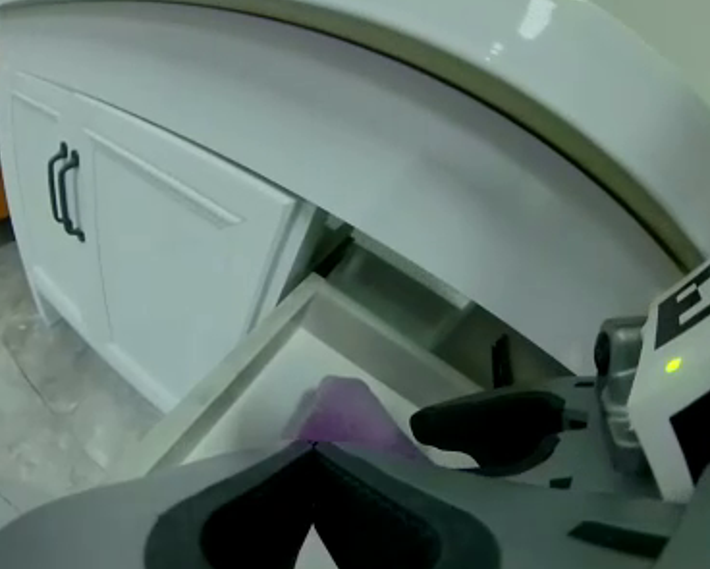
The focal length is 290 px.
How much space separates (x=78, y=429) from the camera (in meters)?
0.424

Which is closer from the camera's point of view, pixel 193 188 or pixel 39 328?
pixel 193 188

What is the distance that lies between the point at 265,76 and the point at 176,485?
195 millimetres

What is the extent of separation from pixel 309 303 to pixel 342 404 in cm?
10.6

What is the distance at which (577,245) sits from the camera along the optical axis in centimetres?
13.4

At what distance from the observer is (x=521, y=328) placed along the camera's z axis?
6.60 inches

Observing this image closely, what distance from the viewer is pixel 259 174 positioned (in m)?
0.180

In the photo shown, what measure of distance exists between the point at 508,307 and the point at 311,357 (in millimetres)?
168

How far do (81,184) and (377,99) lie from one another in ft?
1.090

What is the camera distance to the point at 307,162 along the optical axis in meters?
0.163

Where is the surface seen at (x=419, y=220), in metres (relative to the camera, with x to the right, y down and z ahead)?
(0.036, -0.035, 0.160)

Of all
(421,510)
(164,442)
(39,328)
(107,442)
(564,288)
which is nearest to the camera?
(421,510)

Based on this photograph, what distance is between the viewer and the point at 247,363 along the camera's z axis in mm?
168

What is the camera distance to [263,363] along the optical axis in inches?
8.45

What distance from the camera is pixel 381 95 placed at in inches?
5.31

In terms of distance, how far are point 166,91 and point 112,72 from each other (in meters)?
0.077

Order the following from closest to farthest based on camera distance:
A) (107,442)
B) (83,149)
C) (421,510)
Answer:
1. (421,510)
2. (83,149)
3. (107,442)

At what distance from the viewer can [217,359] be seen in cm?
28.8

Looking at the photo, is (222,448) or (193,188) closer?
(222,448)

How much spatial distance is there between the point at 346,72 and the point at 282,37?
0.144 feet

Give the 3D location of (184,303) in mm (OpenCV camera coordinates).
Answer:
(-172, 19, 263)

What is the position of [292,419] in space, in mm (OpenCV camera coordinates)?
(-48, 108, 213)

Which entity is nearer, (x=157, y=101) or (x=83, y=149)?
(x=157, y=101)
